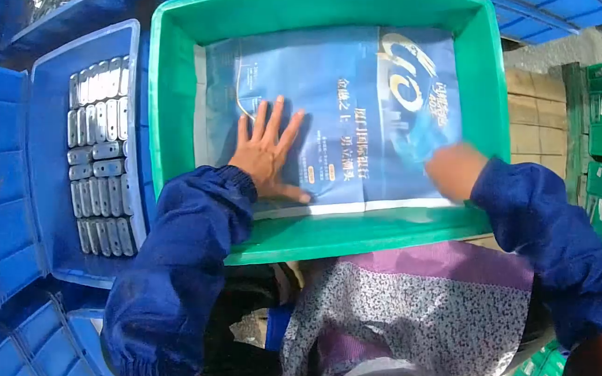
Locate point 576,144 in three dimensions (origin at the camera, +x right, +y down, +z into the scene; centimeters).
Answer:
(94.7, -15.3, 64.7)

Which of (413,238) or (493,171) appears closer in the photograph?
(493,171)

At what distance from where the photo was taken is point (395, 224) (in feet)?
1.191

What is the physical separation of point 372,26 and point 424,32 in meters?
0.088

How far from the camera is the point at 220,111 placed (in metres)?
0.455

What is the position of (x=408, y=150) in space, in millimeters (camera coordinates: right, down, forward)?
(174, -62, 441)

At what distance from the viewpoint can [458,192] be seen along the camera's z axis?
14.38 inches

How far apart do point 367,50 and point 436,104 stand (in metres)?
0.147

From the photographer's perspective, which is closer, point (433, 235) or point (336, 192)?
point (433, 235)

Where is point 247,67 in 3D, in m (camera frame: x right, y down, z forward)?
(-0.092, -0.195, 0.436)

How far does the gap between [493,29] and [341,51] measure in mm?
239

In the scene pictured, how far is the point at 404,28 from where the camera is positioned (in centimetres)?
39.3

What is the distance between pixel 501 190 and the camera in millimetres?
250

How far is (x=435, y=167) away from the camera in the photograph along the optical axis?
0.356 m

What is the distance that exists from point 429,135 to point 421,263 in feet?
0.804

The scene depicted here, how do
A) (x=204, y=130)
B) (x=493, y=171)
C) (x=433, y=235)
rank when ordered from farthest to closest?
1. (x=204, y=130)
2. (x=433, y=235)
3. (x=493, y=171)

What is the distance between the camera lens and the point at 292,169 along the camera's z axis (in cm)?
46.4

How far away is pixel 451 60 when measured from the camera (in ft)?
1.297

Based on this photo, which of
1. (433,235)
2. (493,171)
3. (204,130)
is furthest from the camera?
(204,130)

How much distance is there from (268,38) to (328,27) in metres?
0.097

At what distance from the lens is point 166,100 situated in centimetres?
33.3

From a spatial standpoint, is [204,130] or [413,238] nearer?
[413,238]

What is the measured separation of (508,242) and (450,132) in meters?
0.231
